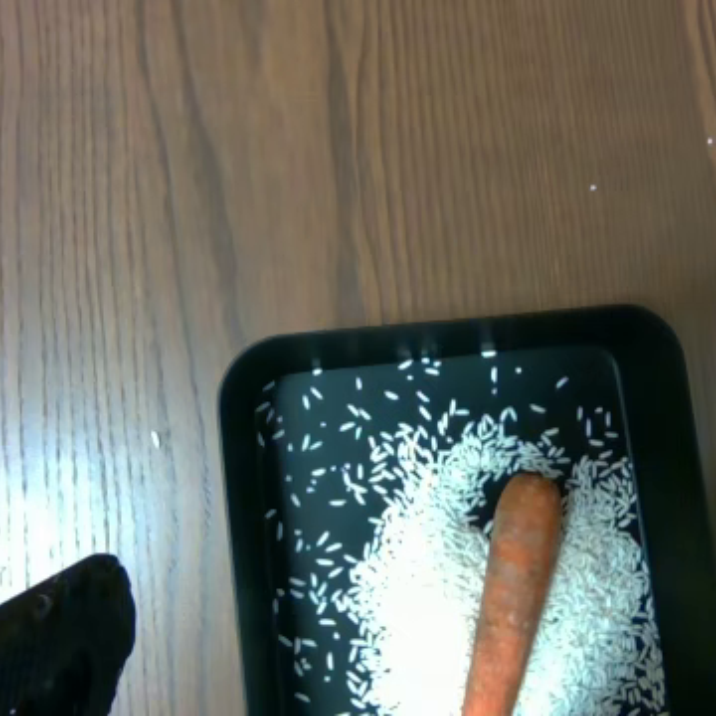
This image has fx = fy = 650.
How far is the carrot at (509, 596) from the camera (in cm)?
27.3
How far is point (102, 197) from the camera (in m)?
0.276
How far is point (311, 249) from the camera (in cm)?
28.9
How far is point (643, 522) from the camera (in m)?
0.296
